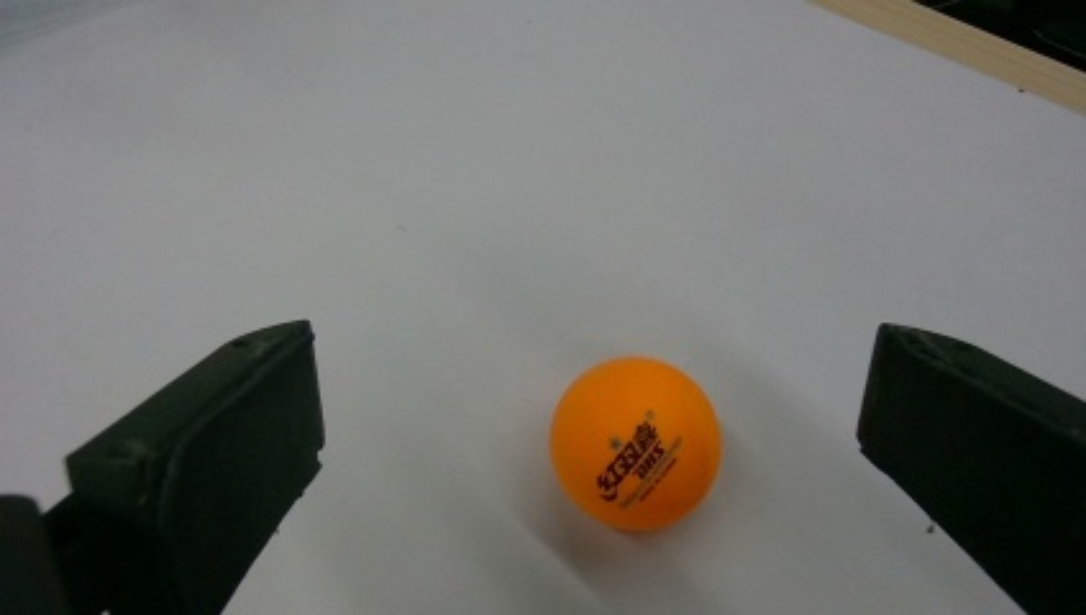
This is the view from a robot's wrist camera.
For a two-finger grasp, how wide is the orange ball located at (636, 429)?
3.7 cm
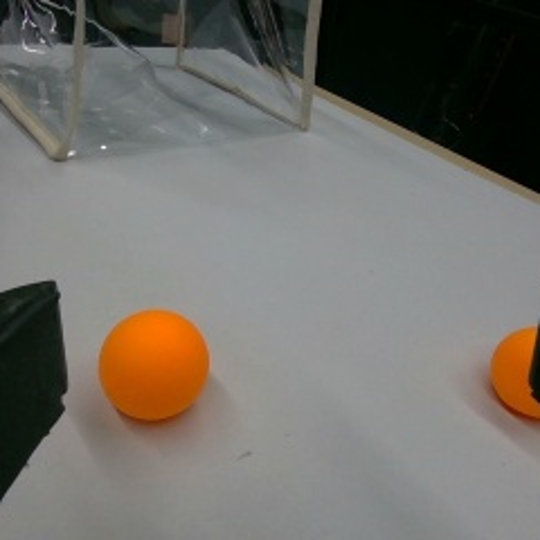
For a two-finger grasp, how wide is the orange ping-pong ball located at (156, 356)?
3.8 cm
